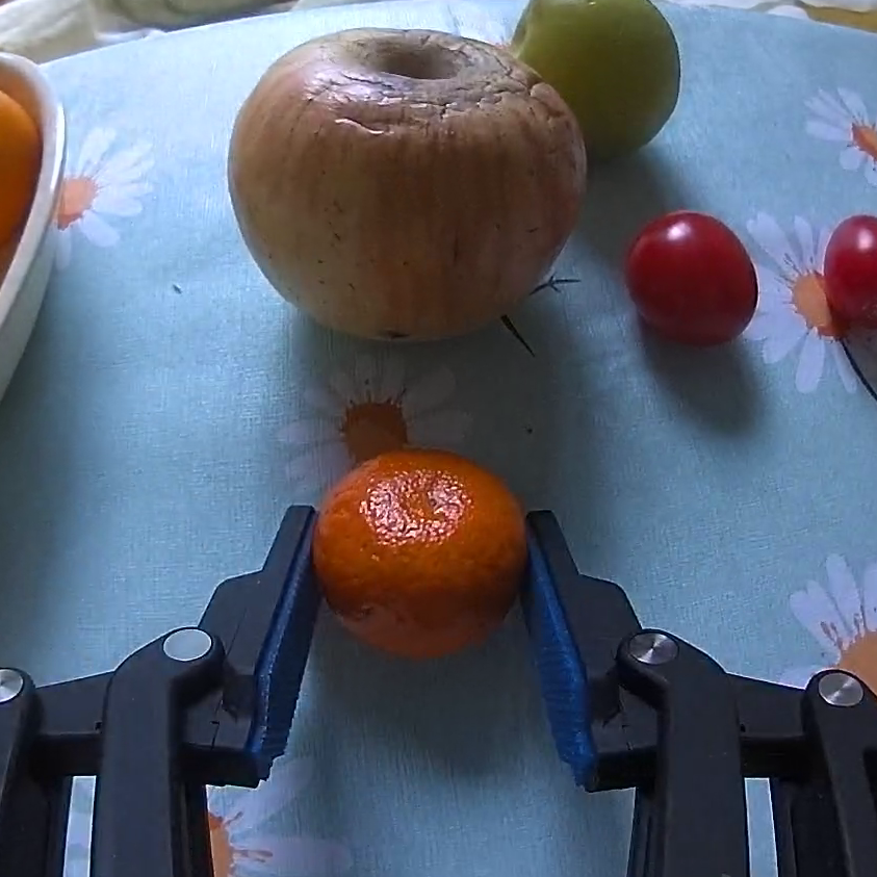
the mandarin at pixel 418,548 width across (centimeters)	3.5
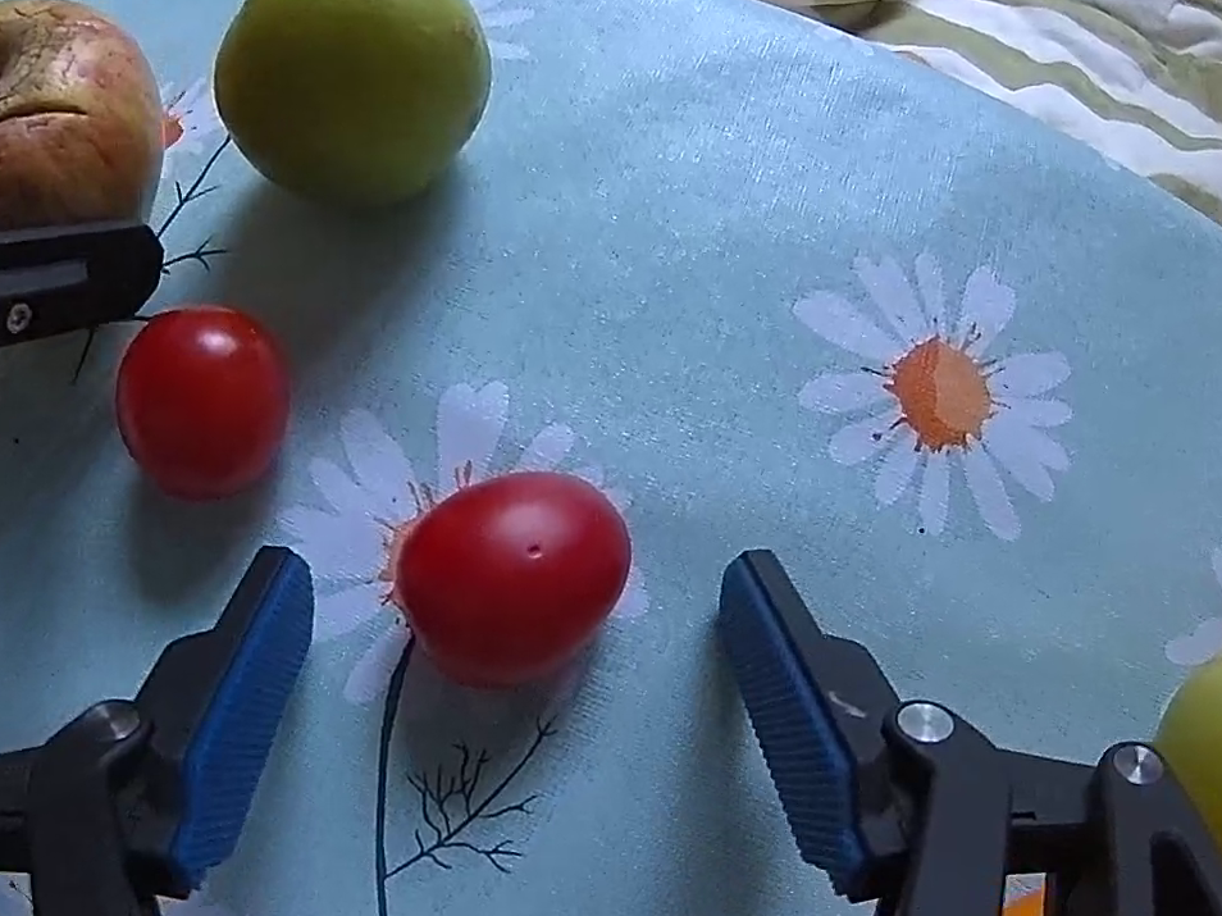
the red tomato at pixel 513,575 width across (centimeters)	3.5
